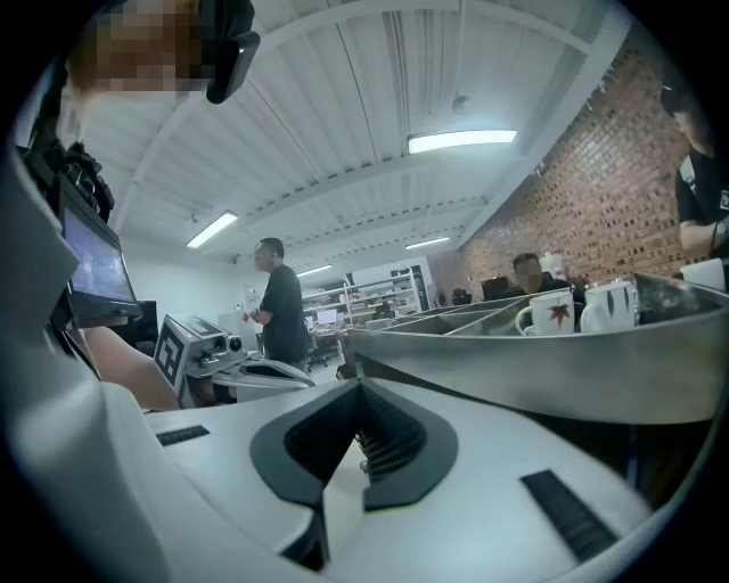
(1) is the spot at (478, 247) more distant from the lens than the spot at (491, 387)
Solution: yes
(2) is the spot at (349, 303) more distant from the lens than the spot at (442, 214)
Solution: yes
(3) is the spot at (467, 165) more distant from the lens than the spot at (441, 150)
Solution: yes
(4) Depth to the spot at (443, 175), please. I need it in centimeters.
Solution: about 196 cm
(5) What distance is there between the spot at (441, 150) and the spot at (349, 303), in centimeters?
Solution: about 313 cm
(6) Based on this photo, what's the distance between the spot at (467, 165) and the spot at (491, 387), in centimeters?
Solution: about 262 cm
